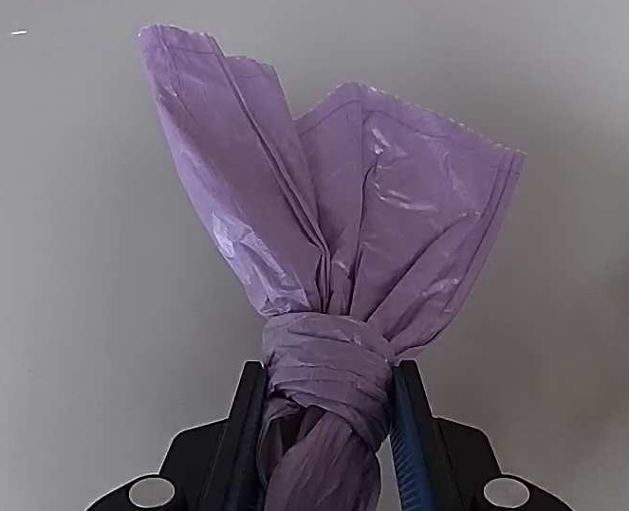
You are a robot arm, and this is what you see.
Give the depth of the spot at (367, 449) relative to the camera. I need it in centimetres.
10.3
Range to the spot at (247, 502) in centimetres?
8.6
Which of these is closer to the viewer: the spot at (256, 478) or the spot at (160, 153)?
spot at (256, 478)
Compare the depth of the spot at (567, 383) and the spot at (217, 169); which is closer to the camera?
spot at (217, 169)
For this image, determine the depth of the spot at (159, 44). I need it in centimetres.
15.0
